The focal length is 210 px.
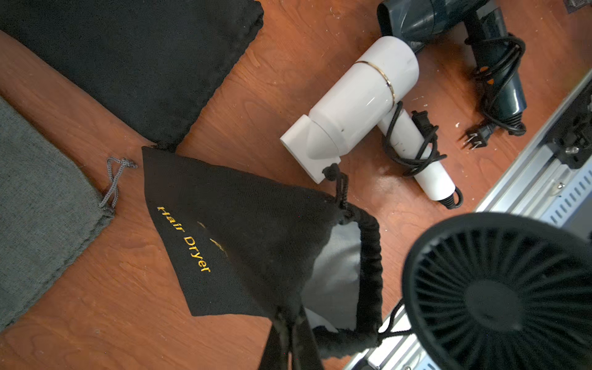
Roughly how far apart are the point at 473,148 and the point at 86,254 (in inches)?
21.13

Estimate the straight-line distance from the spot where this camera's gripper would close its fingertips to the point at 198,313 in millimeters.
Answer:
246

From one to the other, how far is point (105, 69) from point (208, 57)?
0.370ft

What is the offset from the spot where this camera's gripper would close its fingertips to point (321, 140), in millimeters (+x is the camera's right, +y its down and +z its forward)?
(32, -102, 130)

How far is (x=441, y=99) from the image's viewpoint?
0.960ft

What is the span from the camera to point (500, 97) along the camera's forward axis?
27.1cm

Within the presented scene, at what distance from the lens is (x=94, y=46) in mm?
228

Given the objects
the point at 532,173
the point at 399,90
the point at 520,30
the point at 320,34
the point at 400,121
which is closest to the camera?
the point at 399,90

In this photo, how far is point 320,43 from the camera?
0.268m

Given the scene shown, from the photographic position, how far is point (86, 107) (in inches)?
9.64

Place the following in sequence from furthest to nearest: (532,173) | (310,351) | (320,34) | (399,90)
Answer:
(532,173) > (320,34) > (399,90) > (310,351)

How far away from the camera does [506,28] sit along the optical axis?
247 mm

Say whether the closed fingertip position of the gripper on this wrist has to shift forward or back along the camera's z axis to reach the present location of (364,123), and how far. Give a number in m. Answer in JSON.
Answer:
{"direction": "forward", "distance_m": 0.128}

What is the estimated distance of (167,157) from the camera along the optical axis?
23.5cm

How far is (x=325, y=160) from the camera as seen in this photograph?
0.783 ft

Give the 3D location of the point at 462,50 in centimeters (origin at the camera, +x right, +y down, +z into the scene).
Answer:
(23.7, -18.3, 28.8)

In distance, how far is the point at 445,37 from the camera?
0.283 metres

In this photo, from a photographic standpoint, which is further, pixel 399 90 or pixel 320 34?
pixel 320 34

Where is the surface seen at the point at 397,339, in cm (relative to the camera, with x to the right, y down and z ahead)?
(16.5, 21.6, 32.2)

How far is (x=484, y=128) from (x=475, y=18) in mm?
128

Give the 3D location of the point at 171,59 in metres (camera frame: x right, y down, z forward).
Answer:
(-0.137, -0.141, 0.238)

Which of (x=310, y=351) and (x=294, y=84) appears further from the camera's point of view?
(x=294, y=84)

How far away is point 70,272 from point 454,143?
543 millimetres

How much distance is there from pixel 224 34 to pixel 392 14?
18.7cm

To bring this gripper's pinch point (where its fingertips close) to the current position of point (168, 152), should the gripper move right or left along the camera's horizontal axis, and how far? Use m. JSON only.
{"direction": "left", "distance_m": 0.144}

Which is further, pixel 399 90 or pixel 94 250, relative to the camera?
pixel 94 250

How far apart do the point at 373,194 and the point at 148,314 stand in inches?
13.52
